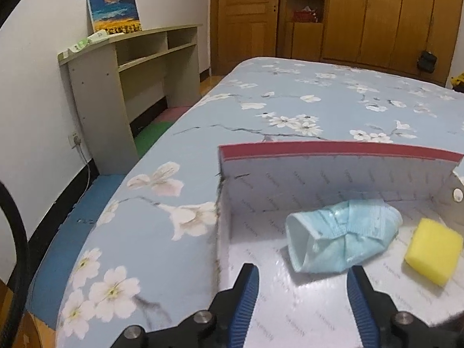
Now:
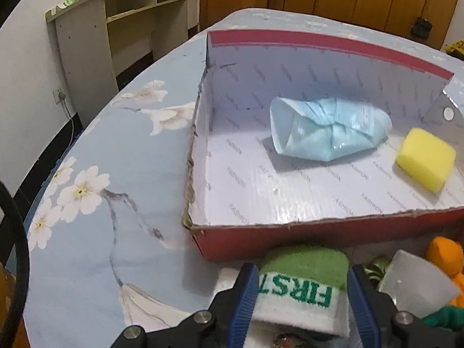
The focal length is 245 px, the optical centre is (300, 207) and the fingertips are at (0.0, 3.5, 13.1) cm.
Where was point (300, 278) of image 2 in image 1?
out of view
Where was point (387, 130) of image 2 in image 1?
[397, 226]
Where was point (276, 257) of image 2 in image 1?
out of view
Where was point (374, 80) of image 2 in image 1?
[385, 175]
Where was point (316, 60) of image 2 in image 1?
[327, 166]
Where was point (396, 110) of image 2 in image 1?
[407, 196]
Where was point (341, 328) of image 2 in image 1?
out of view
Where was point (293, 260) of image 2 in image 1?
out of view
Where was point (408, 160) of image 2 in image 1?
[415, 261]
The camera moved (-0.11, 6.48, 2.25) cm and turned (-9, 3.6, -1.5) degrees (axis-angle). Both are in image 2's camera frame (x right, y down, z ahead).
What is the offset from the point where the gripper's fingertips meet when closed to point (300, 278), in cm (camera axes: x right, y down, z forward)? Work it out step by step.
In image 1: out of view, so can't triangulate
Estimated depth ≈ 12.2 cm
Right of the camera = (x − centre x) × depth / focal length = (300 − 300) × 12.2 / 245 = 0.0 cm
Down from the camera = (y − centre y) × depth / focal length = (278 − 207) × 12.2 / 245 = 3.5 cm
Offset = (right, down, depth) − fingertips = (0.0, 3.5, 12.2) − (0.0, 3.5, 13.1) = (0.0, 0.0, -0.9) cm
Between the fingers? yes
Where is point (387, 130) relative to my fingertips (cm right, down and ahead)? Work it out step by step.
In image 1: (397, 226)
Lens distortion: too large to triangulate
Estimated depth ≈ 23.4 cm
Right of the camera ≈ 9.0 cm
Down from the camera ≈ -8.0 cm
Offset = (right, down, depth) − fingertips = (9.0, -8.0, 23.4) − (0.0, 3.5, 13.1) = (9.0, -11.5, 10.3) cm
Between the fingers? no
